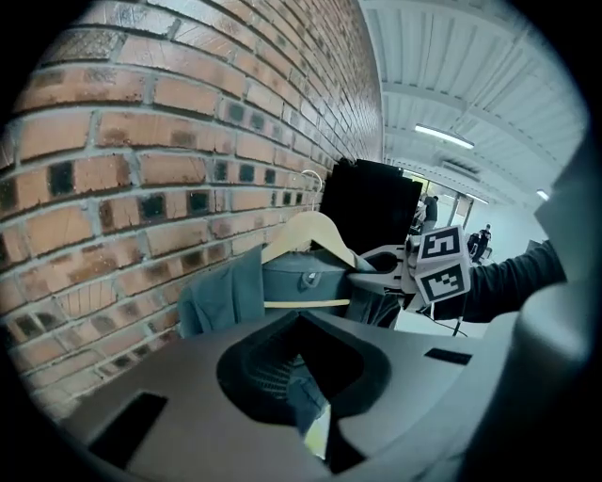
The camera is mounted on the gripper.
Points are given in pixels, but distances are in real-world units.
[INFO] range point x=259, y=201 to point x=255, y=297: 25.7 cm
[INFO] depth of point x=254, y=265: 18.2 cm
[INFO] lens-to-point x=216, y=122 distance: 18.8 cm
